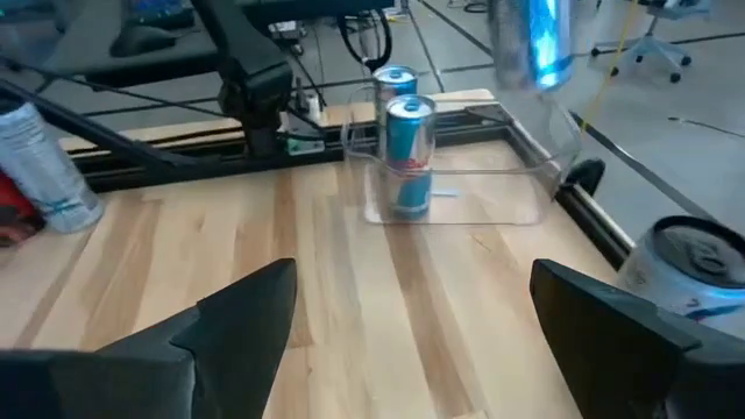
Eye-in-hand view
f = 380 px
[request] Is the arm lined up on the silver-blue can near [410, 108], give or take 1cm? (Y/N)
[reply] N
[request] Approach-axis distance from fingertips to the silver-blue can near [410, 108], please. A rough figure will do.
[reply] Projected onto the approach axis, the distance from the fingertips to the silver-blue can near [410, 108] comes to 30cm.
